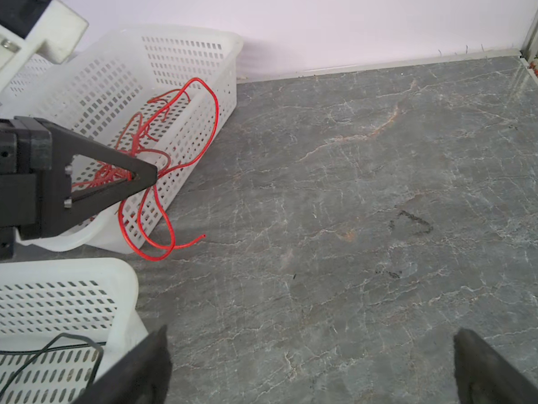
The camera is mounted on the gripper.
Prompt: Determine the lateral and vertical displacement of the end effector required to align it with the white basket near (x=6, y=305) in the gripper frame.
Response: left: 11.4 inches, down: 5.8 inches

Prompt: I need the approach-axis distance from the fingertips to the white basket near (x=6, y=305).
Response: 5.8 inches

